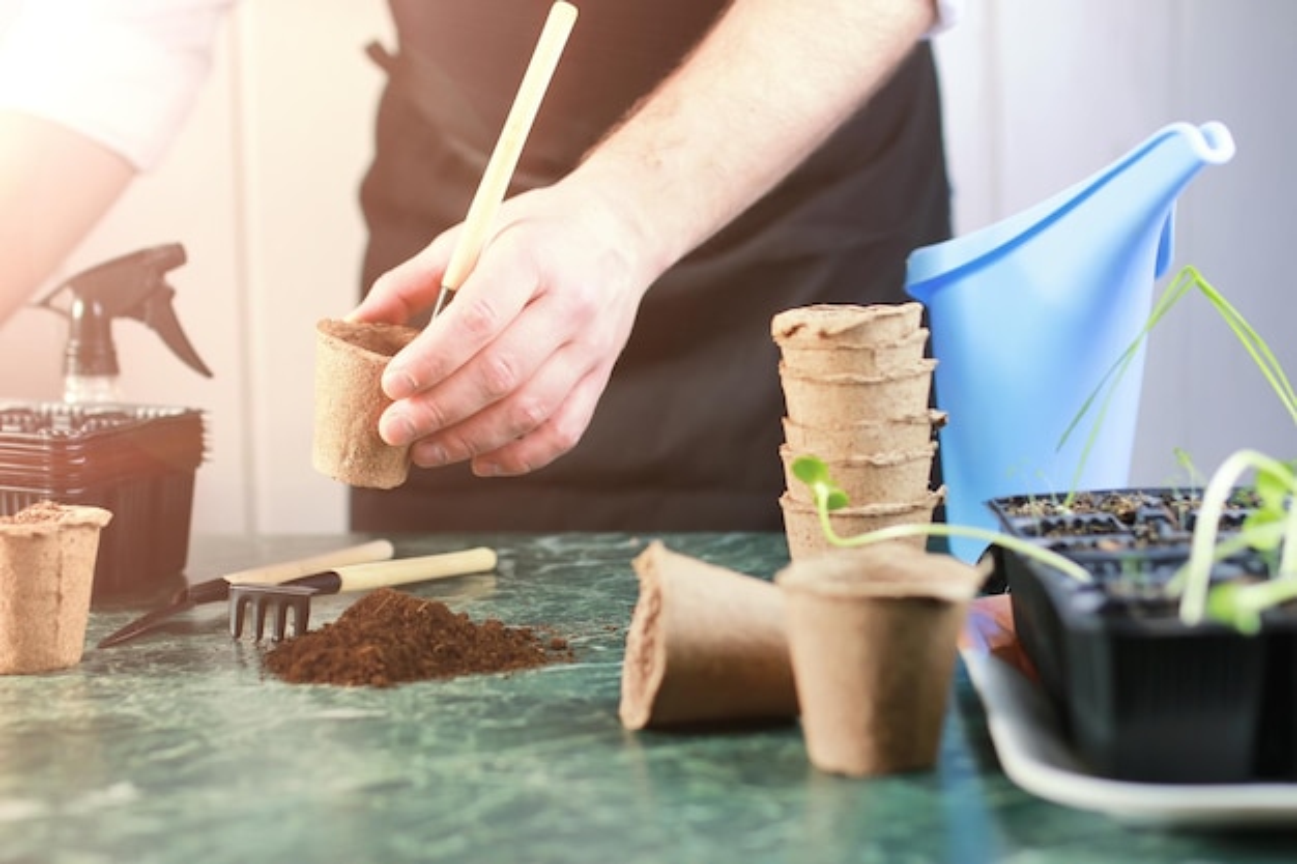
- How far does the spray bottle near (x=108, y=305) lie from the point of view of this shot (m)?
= 1.44
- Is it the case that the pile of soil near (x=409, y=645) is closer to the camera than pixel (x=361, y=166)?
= Yep
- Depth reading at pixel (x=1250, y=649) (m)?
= 0.89
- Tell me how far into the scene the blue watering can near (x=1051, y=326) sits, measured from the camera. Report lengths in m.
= 1.23
